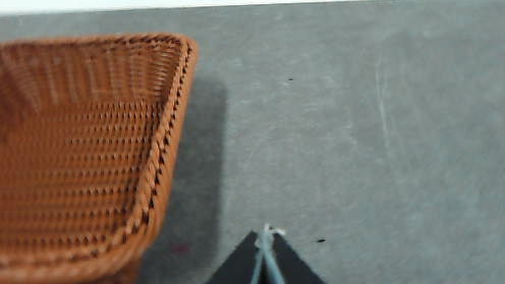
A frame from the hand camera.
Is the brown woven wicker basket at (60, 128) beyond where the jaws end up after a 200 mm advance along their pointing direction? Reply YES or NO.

YES

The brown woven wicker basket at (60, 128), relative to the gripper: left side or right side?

Looks like left.

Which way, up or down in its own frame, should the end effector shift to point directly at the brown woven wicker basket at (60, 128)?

Move the gripper down.

